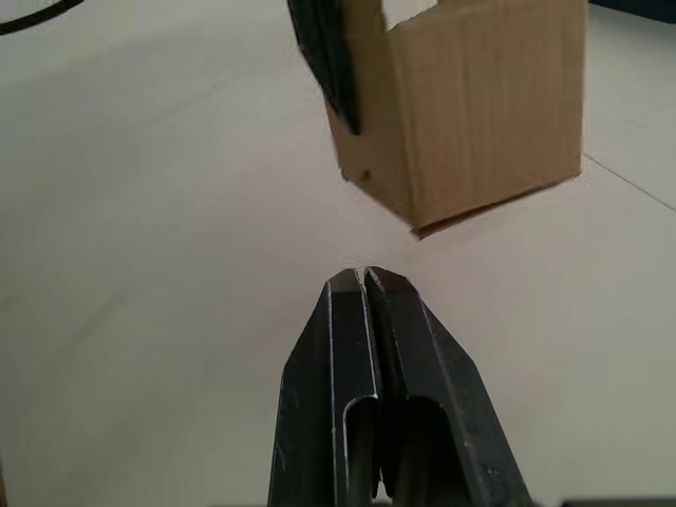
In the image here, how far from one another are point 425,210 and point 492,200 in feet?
0.068

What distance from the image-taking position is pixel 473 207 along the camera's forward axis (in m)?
0.116

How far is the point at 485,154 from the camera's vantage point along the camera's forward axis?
0.356ft

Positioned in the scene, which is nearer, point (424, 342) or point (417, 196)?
point (424, 342)

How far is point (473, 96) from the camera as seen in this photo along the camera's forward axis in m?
0.099

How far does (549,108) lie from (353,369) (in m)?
0.088

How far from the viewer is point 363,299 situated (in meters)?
0.077

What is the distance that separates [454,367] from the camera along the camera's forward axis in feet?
0.214

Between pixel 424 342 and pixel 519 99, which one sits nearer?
pixel 424 342

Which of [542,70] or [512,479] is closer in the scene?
[512,479]

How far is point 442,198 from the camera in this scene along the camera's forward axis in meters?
0.112

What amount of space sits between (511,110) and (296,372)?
8.4cm

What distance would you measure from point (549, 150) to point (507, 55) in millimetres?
31

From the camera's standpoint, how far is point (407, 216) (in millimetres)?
116

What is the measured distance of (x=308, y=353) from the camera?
2.66 inches

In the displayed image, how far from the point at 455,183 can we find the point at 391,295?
4.8cm

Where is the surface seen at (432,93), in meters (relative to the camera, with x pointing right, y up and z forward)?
(0.022, 0.037, 0.096)

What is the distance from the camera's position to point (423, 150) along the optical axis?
10.2cm

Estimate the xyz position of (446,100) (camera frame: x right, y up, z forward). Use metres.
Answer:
(0.026, 0.035, 0.097)

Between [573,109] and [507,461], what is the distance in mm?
93

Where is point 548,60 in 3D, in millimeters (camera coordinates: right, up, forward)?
(52, 47, 100)
